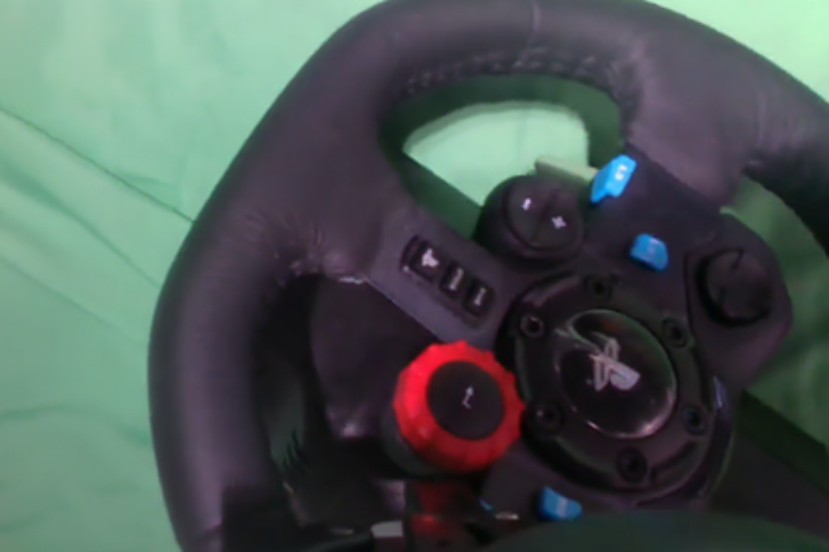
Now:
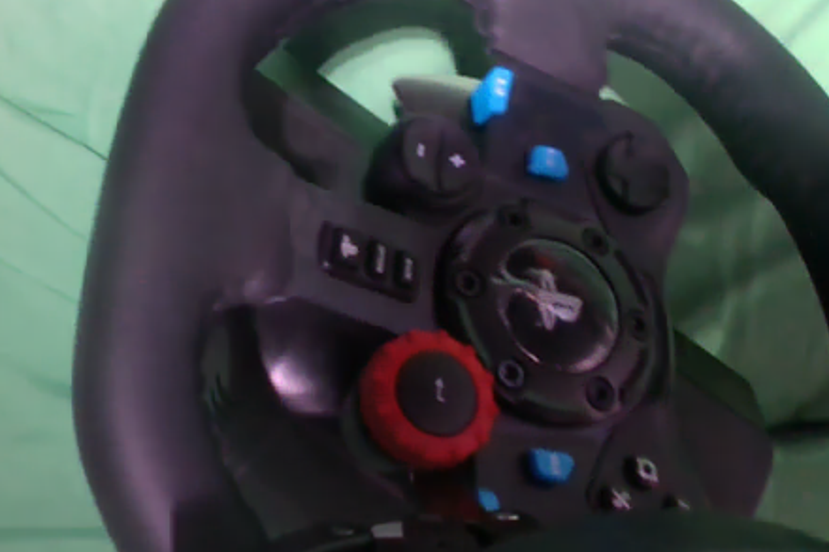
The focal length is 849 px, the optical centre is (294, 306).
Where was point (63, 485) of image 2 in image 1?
[146, 536]
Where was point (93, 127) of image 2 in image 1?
[185, 195]
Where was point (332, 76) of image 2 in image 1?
[409, 147]
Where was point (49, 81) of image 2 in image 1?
[148, 155]
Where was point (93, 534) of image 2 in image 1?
out of view
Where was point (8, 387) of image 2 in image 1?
[99, 438]
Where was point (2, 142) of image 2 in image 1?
[103, 209]
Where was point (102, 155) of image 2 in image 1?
[193, 221]
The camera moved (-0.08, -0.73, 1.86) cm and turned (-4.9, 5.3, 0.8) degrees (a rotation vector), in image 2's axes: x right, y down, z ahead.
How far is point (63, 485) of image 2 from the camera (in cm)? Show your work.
In image 1: (146, 536)
Lens distortion: small
Corrected for the turn = (146, 536) rotated by (4.9, -5.3, -0.8) degrees = (70, 466)
Shift in y = 466 - 485 = -19 px
Pixels from centre = 466 - 306 = 160 px
Depth = (focal length * move down - pixels from centre * move ahead) / shift = (849 * (-0.73) - 160 * 1.86) / (-19) = (-619.77 - 297.6) / (-19) = -917.37 / (-19) = 48.3 cm
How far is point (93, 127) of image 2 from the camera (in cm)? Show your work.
In image 1: (185, 195)
Lens distortion: small
Corrected for the turn = (185, 195) rotated by (4.9, -5.3, -0.8) degrees = (100, 120)
Shift in x = 100 - 93 = 7 px, too small to triangulate
Depth ~ 41.4 cm
